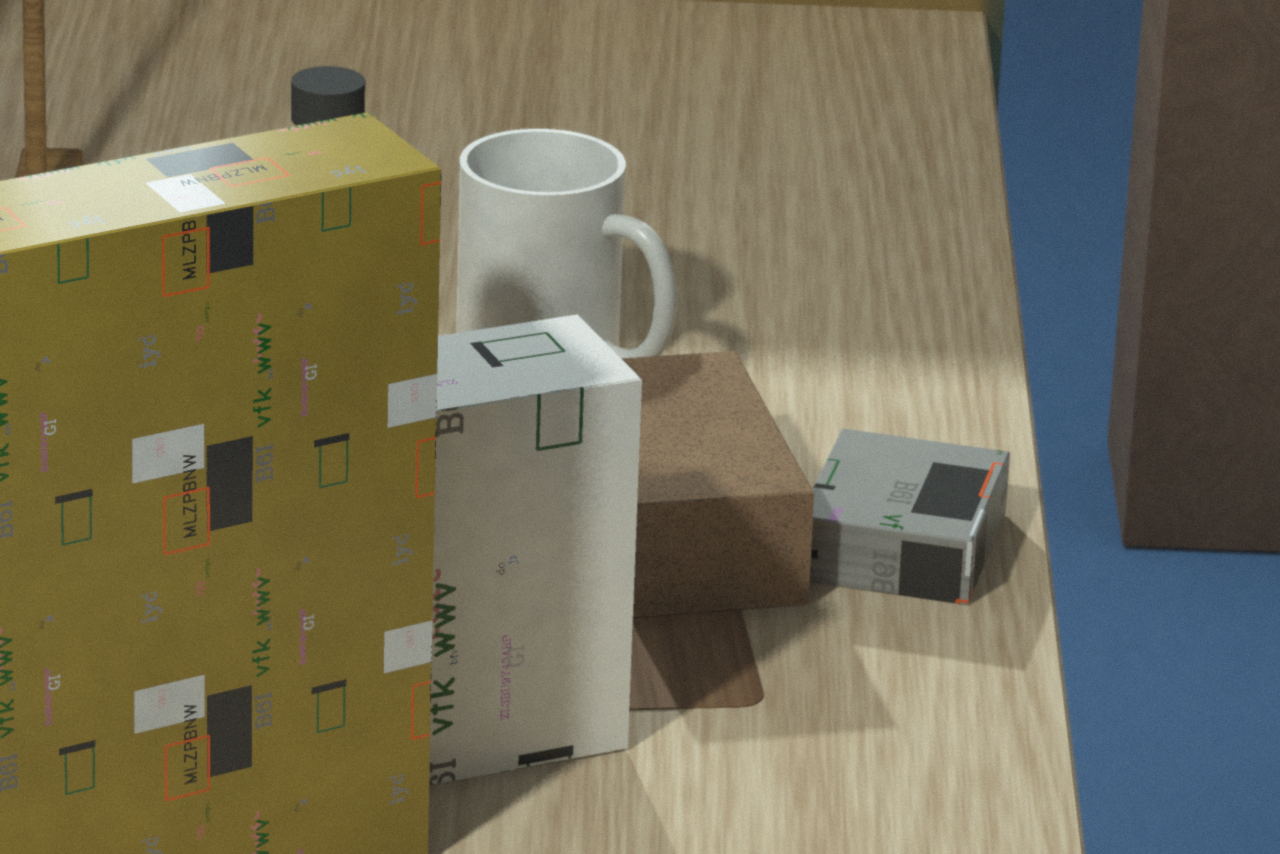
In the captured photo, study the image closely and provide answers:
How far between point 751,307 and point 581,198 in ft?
0.603

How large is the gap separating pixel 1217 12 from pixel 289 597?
6.089ft

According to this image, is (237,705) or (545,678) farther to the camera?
(545,678)

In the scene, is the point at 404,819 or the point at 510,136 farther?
the point at 510,136

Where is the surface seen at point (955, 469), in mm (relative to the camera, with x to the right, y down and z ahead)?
(137, 18, 2316)

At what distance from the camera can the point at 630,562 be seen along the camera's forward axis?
2.110m

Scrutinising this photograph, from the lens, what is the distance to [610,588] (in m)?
2.111

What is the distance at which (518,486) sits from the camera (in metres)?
2.073

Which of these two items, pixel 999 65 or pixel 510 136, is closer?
pixel 510 136

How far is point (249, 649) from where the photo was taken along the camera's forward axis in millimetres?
1980

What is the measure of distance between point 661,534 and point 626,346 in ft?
0.887

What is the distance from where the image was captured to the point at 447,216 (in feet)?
8.582

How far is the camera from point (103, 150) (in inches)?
105.27

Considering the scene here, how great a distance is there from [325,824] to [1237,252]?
1.874 m

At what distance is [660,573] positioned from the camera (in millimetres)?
2241

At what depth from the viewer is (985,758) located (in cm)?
215.3

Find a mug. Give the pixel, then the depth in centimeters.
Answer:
(552,237), 237.7 centimeters

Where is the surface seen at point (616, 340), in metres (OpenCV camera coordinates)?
(-0.011, -0.039, 2.429)
